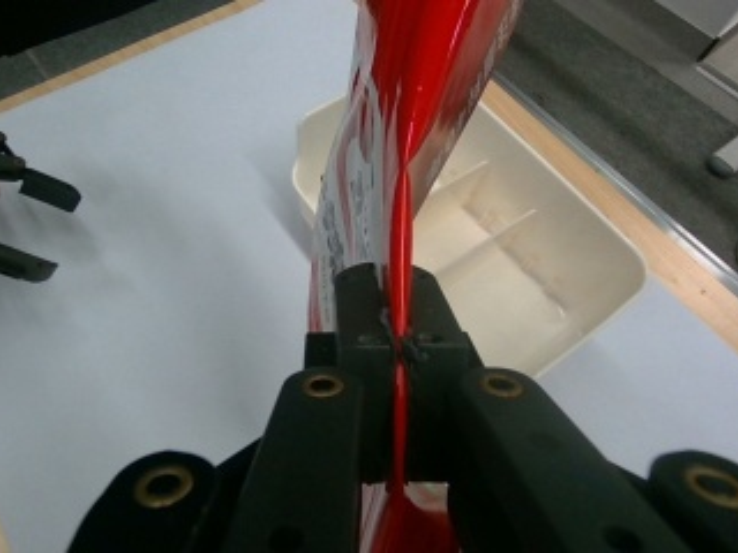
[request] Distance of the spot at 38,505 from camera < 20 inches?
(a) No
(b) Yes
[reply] (b)
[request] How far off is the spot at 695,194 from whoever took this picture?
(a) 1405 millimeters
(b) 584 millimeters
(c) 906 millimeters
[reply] (a)
